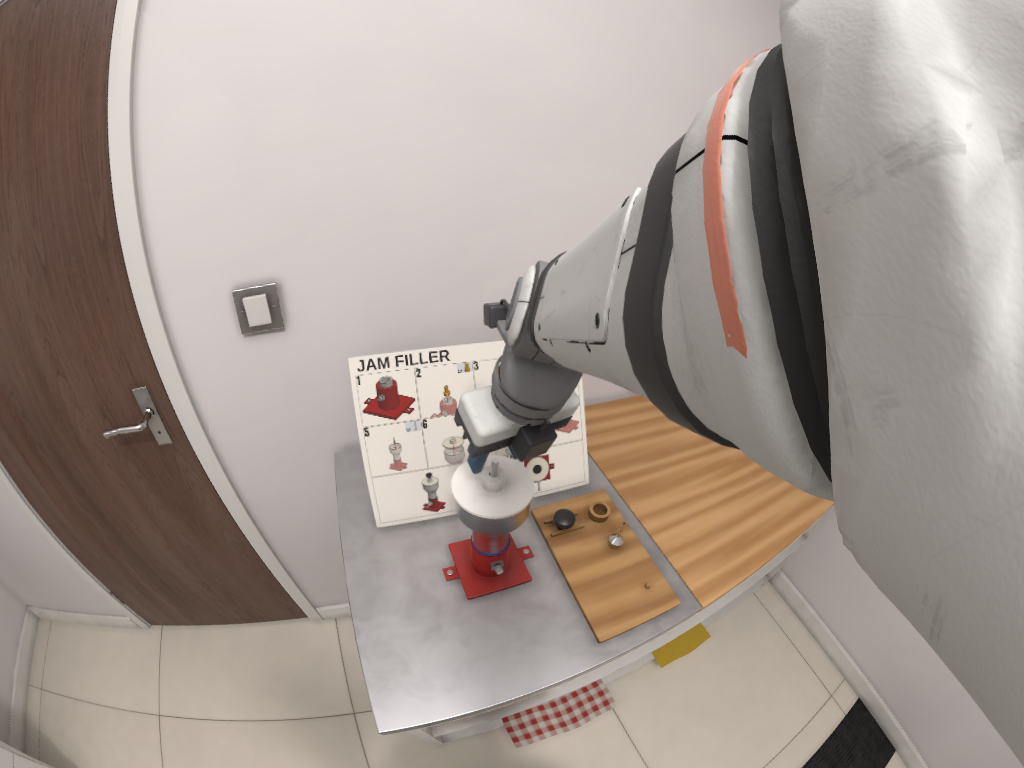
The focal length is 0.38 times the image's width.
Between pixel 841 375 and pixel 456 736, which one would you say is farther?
pixel 456 736

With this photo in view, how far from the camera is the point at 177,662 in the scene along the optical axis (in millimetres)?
805

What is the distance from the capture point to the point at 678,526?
2.213ft

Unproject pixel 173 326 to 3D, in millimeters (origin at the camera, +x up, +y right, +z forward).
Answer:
(105, -615, 509)

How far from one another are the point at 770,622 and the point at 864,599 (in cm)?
43.8

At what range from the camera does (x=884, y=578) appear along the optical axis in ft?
0.067

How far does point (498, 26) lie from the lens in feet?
1.474

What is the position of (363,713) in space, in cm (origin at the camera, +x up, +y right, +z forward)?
(-109.1, -49.2, 88.7)

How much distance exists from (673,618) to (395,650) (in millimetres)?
436

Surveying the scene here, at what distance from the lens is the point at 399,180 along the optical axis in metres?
0.556

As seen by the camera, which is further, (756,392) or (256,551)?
(256,551)

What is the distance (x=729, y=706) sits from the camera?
0.912m

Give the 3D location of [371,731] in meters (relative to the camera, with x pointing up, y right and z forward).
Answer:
(-1.127, -0.456, 0.837)

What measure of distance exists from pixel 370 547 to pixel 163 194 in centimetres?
70.0

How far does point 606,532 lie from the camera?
0.649 m

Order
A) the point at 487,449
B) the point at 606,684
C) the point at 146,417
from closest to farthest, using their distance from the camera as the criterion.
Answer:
the point at 487,449, the point at 146,417, the point at 606,684

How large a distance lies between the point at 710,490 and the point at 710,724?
1.019m

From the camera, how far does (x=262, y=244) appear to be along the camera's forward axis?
519 mm

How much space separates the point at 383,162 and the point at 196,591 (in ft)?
4.610

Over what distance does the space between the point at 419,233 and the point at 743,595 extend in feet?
5.725

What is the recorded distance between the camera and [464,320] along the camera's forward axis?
74.9 cm

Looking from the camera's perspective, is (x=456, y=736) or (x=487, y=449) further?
(x=456, y=736)

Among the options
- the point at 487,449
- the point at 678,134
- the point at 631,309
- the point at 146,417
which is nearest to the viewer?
the point at 631,309
